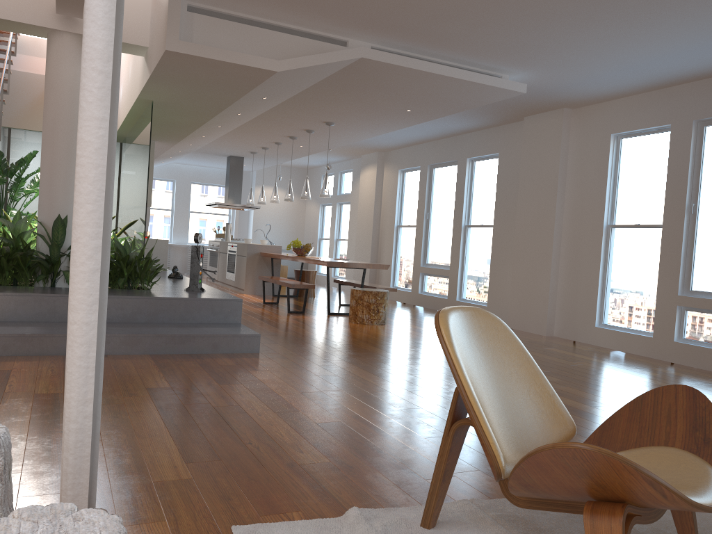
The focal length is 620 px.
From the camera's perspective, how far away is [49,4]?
5.22 m

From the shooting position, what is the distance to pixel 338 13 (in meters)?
4.80

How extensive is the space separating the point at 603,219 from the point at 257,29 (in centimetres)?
420

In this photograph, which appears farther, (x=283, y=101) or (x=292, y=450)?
(x=283, y=101)

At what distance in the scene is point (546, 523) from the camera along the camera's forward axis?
211 centimetres

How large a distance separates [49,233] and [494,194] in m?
5.77

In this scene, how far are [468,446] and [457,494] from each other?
2.01ft

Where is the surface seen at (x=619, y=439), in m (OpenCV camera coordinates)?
(0.82, 0.54, 1.92)

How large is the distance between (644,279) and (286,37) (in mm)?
4292

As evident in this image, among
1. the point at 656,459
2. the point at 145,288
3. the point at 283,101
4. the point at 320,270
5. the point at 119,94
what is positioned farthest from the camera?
the point at 320,270

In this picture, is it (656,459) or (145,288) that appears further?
(145,288)

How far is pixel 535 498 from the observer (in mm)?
1707

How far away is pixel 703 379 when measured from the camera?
17.0 feet

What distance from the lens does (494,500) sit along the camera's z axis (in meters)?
2.28

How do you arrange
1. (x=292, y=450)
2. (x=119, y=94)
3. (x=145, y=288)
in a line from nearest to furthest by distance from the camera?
(x=292, y=450), (x=145, y=288), (x=119, y=94)

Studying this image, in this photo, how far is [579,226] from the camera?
711 centimetres

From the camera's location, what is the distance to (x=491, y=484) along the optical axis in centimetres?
244

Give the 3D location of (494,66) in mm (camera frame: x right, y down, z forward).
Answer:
(1313, -1908, 5864)

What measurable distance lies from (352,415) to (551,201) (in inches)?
195

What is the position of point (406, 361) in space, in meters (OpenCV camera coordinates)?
(0.41, 0.77, 5.01)

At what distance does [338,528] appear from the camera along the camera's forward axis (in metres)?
1.96

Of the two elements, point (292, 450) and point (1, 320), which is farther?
point (1, 320)

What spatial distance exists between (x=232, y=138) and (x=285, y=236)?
5.13m
